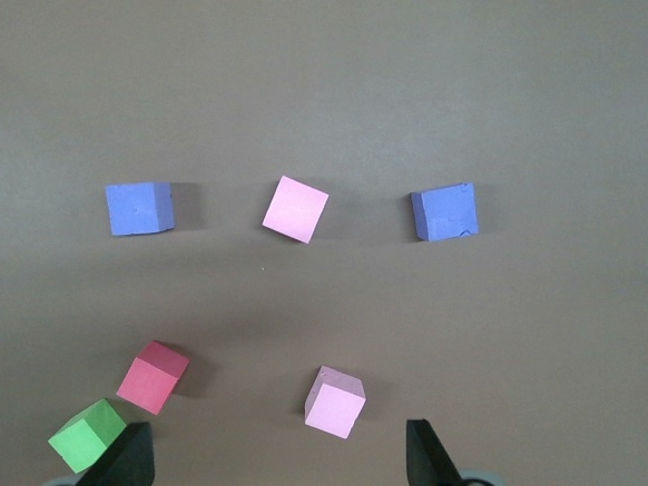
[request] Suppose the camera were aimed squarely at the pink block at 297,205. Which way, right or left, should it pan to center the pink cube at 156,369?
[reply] left
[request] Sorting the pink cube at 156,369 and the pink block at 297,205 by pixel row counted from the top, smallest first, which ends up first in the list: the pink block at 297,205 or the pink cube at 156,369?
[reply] the pink block
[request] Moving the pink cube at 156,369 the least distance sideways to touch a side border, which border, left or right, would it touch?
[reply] left
